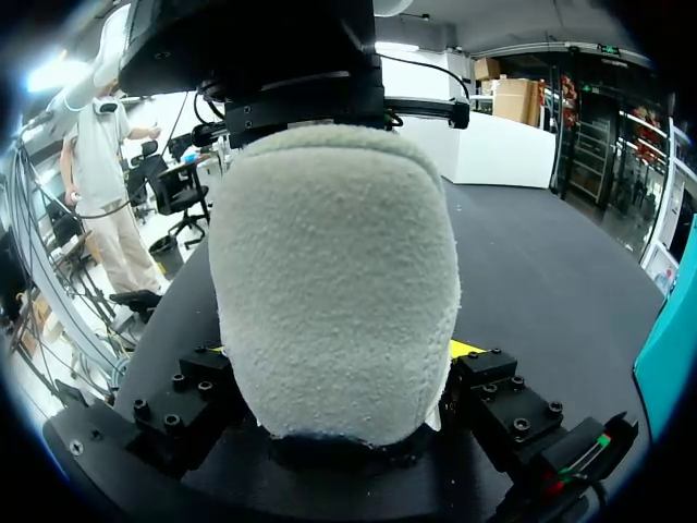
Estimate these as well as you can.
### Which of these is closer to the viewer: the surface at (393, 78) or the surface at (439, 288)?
the surface at (439, 288)

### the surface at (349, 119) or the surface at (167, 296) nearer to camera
the surface at (349, 119)

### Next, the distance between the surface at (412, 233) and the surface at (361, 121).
2.6 inches

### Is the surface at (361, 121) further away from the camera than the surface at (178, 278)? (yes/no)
no

